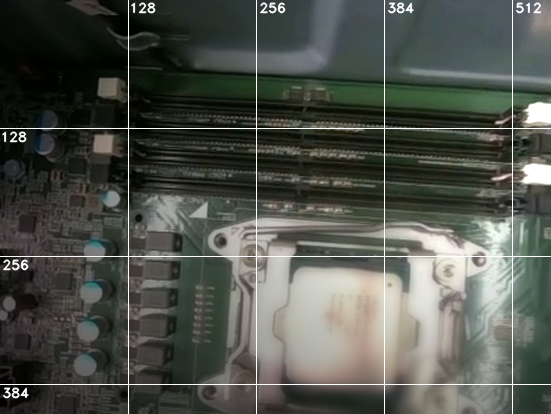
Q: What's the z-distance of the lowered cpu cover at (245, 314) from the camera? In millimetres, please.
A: 178
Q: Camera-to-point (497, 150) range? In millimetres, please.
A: 183
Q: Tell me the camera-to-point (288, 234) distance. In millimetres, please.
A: 184
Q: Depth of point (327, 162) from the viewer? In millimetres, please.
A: 186
